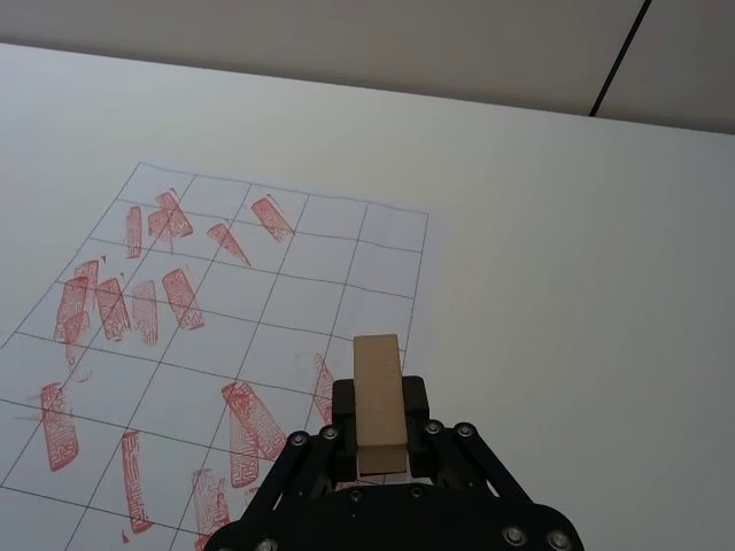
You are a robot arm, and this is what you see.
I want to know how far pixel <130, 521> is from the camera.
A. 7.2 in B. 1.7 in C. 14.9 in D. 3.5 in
A

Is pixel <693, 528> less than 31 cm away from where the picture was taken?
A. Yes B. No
A

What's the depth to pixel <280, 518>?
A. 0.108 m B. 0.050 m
A

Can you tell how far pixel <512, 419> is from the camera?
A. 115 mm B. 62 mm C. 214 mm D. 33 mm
C

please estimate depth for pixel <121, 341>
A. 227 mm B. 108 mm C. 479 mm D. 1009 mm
A

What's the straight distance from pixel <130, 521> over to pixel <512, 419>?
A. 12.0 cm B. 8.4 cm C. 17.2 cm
C

